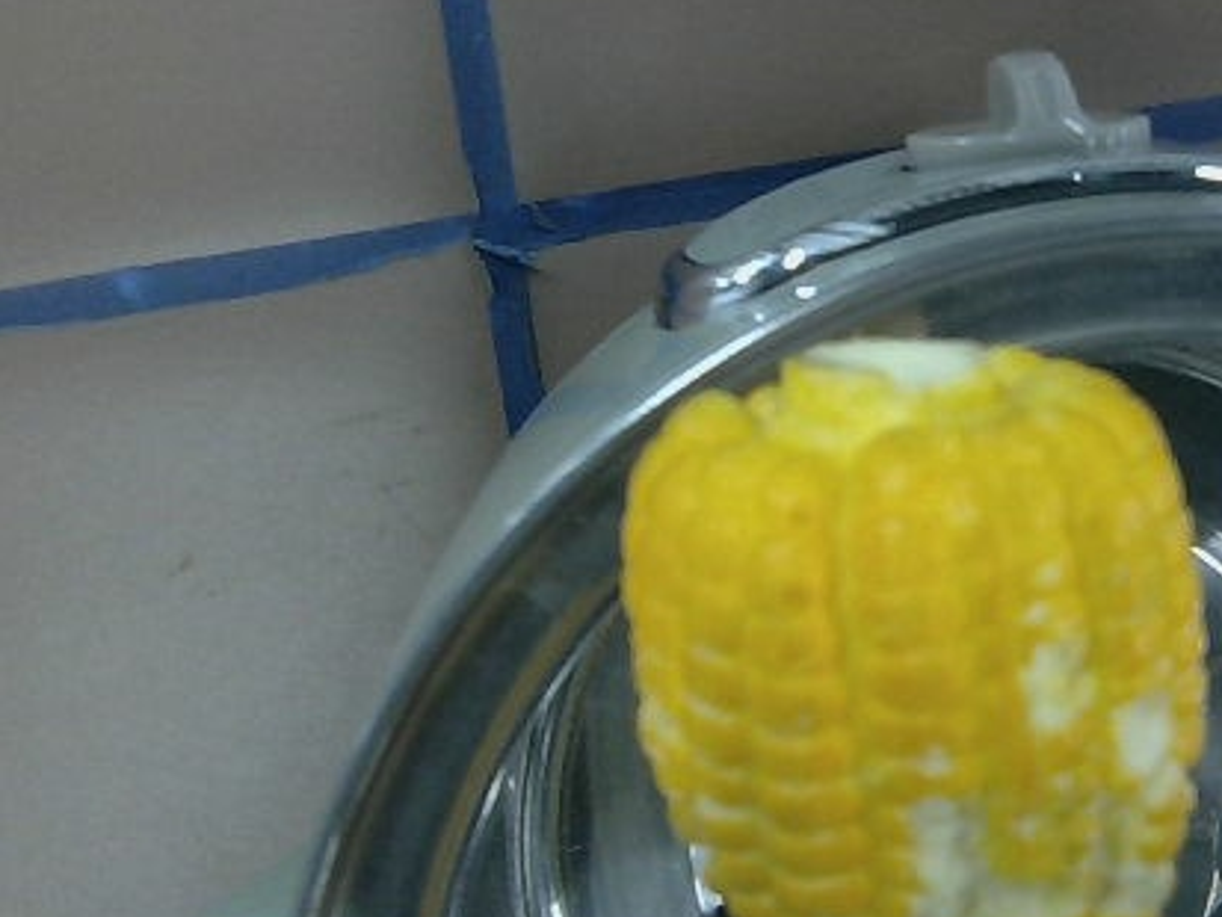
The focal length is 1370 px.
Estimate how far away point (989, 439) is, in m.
0.112
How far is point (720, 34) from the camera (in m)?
0.293
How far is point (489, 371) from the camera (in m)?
0.298
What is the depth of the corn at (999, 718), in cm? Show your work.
True size ≈ 4.7 cm
Endpoints: (640, 718), (1202, 718)
Apparent size = 1202 - 640 = 562 px
Depth = focal length * true size / apparent size = 1370 * 4.7 / 562 = 11.5 cm
